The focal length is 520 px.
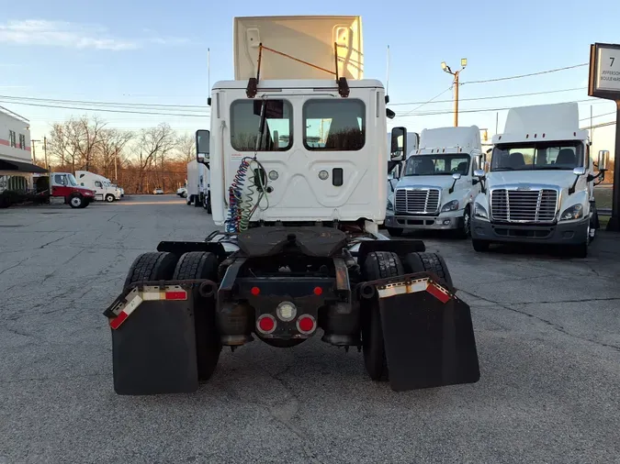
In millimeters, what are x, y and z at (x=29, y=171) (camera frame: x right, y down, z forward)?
(-22852, -4982, 42031)

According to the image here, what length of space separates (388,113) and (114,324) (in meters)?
3.74

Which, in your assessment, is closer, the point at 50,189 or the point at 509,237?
the point at 509,237

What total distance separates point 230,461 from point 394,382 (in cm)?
123

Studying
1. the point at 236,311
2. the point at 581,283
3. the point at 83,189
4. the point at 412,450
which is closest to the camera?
the point at 412,450

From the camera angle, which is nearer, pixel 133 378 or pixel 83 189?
pixel 133 378

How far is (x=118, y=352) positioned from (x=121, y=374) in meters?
0.16

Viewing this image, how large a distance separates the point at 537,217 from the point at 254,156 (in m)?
7.44

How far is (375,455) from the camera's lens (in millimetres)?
3045

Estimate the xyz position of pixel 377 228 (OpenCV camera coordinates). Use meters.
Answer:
(0.78, -0.04, 5.96)

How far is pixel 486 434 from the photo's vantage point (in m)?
3.30

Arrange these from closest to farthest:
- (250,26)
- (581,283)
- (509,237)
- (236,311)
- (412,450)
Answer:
(412,450), (236,311), (250,26), (581,283), (509,237)

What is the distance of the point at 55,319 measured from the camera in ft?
20.2

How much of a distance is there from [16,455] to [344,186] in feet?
12.6

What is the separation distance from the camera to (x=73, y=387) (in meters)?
4.10

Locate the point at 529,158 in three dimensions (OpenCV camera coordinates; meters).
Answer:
(5.06, -1.70, 11.87)

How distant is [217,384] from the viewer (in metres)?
4.15

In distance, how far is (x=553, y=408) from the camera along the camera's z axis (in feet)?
12.1

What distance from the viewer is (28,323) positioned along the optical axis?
6.01m

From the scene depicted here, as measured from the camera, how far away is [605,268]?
984cm

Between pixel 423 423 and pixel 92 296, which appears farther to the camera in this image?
pixel 92 296

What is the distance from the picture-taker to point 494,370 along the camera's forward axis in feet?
14.5

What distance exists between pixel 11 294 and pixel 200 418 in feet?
17.8
